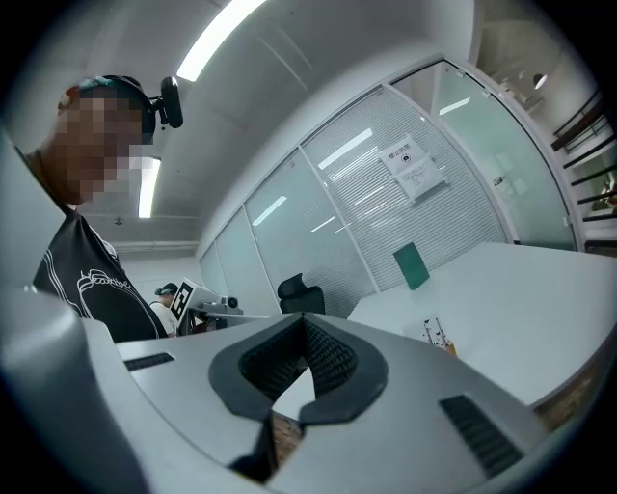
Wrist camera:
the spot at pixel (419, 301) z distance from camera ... 58 centimetres
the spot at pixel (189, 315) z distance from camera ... 15 centimetres
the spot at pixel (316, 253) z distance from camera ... 137 centimetres
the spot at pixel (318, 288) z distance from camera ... 111 centimetres
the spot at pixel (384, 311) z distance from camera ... 71 centimetres
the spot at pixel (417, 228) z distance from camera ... 91 centimetres
